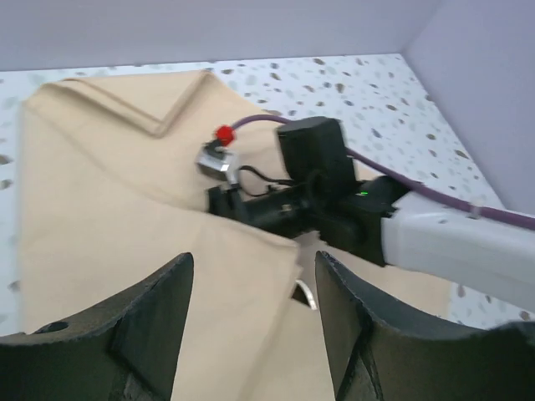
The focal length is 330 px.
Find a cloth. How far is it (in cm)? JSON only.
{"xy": [114, 202], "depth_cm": 37.7}
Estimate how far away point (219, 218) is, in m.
0.34
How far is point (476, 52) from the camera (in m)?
0.58
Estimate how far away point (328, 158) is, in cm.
30.9
